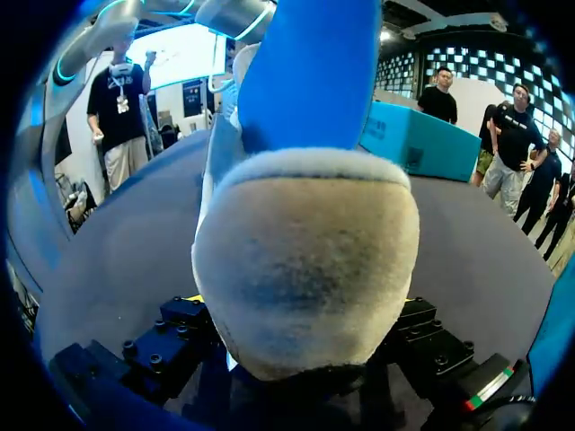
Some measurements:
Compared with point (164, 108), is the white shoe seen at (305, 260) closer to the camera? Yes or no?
yes
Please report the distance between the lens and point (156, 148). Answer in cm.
about 194.2 centimetres
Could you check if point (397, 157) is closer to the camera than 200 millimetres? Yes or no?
no
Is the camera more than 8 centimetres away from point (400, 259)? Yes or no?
no
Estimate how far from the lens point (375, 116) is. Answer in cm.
about 39.6 centimetres
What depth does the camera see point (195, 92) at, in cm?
about 337.6 centimetres
